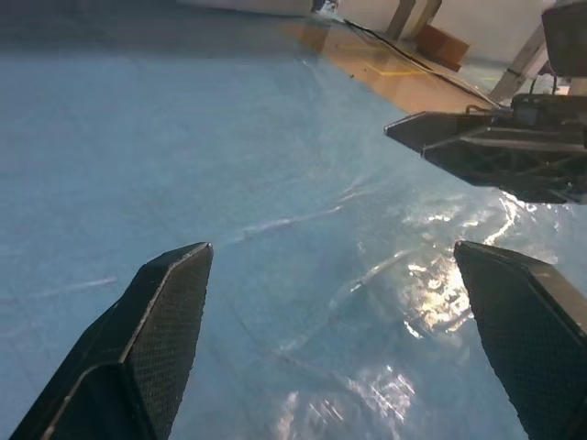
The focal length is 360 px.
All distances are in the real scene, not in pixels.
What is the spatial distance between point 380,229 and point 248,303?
0.130m

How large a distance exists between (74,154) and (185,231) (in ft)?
0.312

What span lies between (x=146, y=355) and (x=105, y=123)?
25.3cm

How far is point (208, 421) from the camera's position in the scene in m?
0.137

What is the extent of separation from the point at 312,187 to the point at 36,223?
0.599 ft

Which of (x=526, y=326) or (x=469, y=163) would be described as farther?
(x=469, y=163)

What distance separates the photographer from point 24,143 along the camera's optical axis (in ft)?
0.729

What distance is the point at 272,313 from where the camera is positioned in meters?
0.184

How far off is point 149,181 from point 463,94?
71.4 centimetres

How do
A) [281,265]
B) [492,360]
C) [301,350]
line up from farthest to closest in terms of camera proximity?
[281,265] > [301,350] > [492,360]

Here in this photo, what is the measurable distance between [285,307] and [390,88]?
513mm

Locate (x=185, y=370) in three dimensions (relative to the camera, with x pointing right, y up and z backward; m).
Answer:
(-0.025, -0.033, -0.083)

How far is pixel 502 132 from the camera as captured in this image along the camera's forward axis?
0.587 feet

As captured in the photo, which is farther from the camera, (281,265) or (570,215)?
(570,215)

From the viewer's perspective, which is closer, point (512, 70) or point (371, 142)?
point (371, 142)

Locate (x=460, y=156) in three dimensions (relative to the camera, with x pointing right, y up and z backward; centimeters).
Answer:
(8.1, 3.4, -17.4)

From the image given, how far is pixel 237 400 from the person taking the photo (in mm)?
146

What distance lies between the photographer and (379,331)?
19.7 centimetres

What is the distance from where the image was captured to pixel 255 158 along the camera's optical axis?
29.4cm

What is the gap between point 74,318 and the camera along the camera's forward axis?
0.151 meters

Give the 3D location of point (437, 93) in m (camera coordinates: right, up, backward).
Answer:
(0.271, 0.255, -0.679)

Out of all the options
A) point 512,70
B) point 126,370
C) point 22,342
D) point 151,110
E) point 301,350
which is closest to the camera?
point 126,370

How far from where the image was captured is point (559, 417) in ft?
0.211
